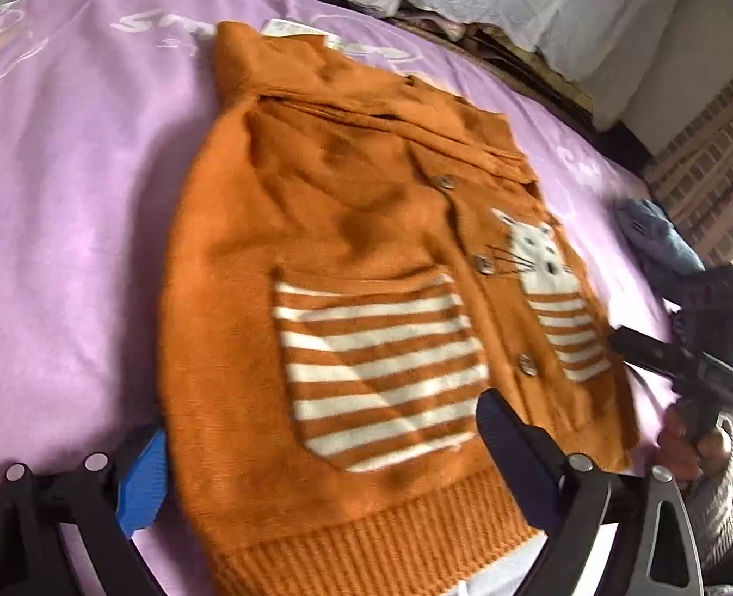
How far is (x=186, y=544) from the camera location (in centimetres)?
7.3

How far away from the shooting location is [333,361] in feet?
0.39

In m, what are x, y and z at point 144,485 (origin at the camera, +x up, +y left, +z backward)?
(-0.049, 0.056, -0.063)

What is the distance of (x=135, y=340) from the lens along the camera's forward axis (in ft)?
0.31

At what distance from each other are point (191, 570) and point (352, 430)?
7.4cm

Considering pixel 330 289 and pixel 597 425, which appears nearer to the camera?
pixel 330 289

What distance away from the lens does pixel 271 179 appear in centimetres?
15.2

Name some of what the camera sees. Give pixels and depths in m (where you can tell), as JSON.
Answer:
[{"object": "blue garment", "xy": [654, 231]}, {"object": "purple sheet", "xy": [43, 214]}, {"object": "orange knitted cardigan", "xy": [343, 225], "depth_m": 0.153}]

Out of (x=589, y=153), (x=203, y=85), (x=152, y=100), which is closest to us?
(x=152, y=100)

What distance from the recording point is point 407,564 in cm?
8.7

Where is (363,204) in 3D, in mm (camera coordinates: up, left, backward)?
(47, 1, -167)

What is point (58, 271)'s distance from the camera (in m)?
0.08

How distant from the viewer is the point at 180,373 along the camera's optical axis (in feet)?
0.29

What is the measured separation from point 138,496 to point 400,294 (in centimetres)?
12.1

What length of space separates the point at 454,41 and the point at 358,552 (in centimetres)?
80.6

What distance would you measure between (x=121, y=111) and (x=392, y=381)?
18.6 cm

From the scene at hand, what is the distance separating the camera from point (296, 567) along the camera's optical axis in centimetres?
7.5

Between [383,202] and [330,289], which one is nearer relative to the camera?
[330,289]
